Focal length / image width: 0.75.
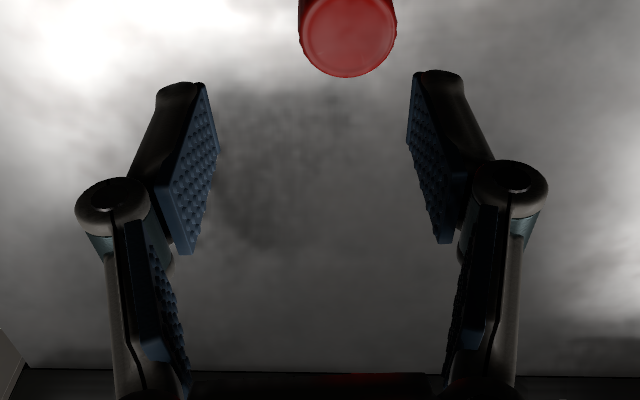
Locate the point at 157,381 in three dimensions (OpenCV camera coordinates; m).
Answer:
(-0.027, 0.030, 0.080)

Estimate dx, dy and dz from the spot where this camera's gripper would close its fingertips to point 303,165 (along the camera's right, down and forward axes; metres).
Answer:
(-0.006, 0.001, 0.108)

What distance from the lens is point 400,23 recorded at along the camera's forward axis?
193mm

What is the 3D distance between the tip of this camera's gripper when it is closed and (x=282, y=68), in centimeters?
8.1

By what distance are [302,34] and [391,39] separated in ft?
0.10

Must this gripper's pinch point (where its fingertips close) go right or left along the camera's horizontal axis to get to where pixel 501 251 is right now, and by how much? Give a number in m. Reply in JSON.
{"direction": "right", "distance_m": 0.036}

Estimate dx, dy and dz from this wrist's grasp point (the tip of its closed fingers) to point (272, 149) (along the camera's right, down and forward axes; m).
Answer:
(-0.021, -0.007, 0.100)

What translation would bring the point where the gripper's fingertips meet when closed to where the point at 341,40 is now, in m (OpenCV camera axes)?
(0.010, -0.038, 0.033)

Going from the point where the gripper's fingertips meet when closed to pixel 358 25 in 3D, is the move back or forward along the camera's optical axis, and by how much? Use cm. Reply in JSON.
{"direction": "forward", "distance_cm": 2.9}

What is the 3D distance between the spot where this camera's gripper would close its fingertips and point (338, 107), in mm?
88

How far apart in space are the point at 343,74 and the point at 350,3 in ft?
0.09

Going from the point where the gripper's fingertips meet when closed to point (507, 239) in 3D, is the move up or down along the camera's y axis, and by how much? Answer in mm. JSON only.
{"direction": "down", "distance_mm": 25}

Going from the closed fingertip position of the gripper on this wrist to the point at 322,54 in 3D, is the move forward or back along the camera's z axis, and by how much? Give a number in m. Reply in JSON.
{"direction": "forward", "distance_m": 0.037}

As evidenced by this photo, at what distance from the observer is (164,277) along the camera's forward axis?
0.336 feet

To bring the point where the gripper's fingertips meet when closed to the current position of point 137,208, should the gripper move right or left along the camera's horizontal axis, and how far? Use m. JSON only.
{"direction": "left", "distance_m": 0.035}

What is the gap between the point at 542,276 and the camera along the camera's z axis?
0.31 m

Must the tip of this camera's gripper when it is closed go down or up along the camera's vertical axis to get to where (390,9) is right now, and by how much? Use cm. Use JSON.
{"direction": "up", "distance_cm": 4.6}

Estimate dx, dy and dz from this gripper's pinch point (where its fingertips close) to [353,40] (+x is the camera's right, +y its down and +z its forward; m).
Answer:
(0.014, -0.038, 0.033)

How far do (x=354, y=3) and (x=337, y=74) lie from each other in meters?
0.03

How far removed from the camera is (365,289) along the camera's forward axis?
0.32 meters
